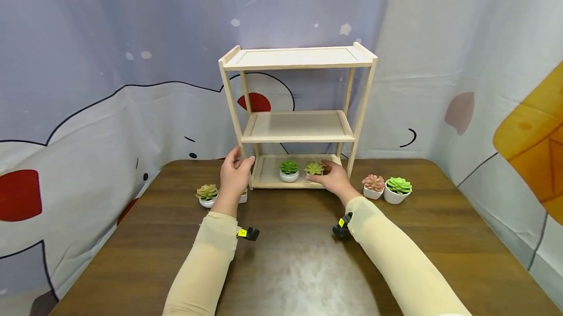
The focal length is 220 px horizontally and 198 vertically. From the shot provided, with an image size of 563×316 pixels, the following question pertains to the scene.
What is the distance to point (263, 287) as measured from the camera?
0.460m

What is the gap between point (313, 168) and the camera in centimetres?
66.0

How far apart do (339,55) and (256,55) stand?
189mm

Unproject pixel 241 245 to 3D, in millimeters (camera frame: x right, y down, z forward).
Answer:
(-105, 240, 535)

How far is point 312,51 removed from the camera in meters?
0.520

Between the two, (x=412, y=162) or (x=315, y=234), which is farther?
(x=412, y=162)

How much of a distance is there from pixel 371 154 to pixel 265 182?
0.413m

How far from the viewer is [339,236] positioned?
0.531 meters

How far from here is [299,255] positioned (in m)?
0.515

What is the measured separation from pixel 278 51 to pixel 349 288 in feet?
2.043

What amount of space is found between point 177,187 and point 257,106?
0.392m

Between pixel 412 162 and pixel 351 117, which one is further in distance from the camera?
pixel 412 162

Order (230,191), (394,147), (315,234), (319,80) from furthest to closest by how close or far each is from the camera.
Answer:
(394,147) > (319,80) > (315,234) > (230,191)

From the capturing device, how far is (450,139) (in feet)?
2.431

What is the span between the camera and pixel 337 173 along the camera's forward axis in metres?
0.586

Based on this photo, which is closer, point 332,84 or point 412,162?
point 332,84

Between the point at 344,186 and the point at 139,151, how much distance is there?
0.641 metres

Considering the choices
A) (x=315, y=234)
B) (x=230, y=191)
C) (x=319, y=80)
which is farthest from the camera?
(x=319, y=80)

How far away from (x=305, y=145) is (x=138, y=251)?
23.58 inches

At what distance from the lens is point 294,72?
1.987 feet

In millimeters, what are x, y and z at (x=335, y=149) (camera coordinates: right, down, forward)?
(188, -38, 786)

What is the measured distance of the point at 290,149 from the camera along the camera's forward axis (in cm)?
80.3

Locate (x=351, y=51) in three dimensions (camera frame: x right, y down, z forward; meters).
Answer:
(0.156, -0.275, 0.496)
